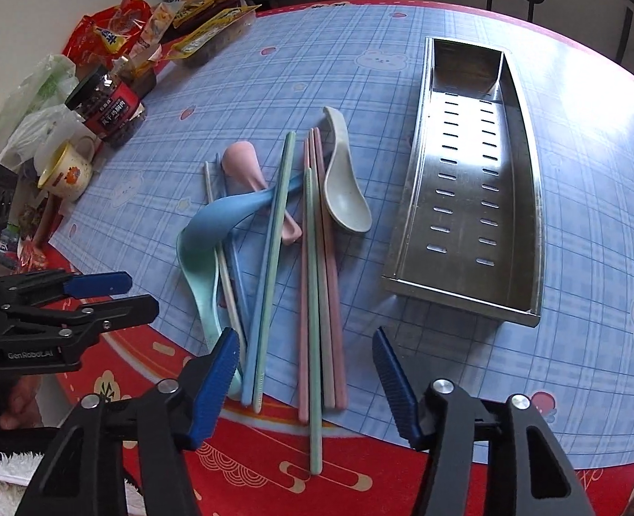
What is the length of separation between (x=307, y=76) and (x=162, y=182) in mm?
219

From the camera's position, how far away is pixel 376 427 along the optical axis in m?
0.15

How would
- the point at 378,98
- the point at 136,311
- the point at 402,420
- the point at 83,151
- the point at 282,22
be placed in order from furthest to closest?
1. the point at 282,22
2. the point at 83,151
3. the point at 378,98
4. the point at 136,311
5. the point at 402,420

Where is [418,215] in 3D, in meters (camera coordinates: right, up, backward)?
(0.075, 0.031, -0.197)

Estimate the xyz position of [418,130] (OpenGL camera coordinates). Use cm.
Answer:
(7.3, 9.0, -17.6)

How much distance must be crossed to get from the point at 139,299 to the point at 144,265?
0.443ft

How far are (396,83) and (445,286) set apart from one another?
0.22 m

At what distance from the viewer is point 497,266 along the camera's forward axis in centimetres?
16.8

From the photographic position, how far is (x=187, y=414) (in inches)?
2.54

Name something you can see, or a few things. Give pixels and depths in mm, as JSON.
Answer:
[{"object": "steel tray", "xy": [530, 211], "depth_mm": 145}]

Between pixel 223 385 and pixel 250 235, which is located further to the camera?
pixel 250 235

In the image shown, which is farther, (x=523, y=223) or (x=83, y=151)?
(x=83, y=151)

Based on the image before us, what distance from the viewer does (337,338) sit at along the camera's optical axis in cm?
17.4

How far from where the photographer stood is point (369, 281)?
0.19 meters

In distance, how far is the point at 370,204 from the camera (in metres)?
0.21

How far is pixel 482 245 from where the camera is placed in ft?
0.58

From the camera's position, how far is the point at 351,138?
240 mm

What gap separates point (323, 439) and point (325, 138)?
0.814 feet
